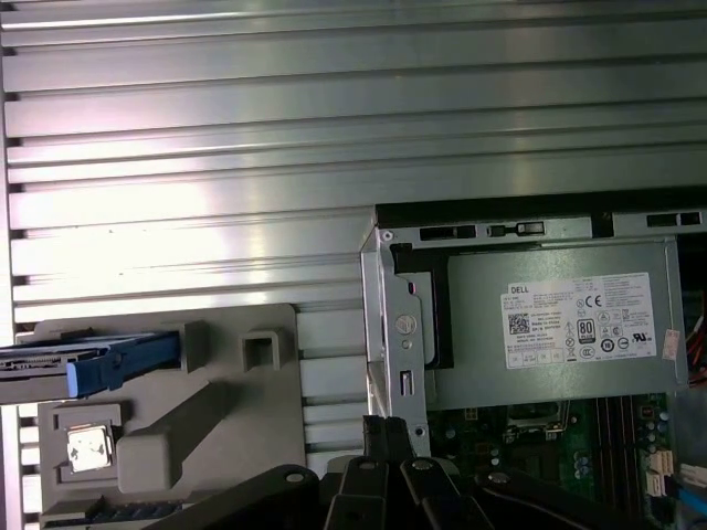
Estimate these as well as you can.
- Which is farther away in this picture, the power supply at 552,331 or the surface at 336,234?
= surface at 336,234
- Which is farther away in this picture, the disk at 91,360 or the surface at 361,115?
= surface at 361,115
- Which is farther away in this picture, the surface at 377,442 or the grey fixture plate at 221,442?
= grey fixture plate at 221,442
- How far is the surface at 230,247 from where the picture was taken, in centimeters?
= 37.4
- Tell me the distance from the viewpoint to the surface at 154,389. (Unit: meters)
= 0.360
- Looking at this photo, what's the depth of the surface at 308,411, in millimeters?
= 369
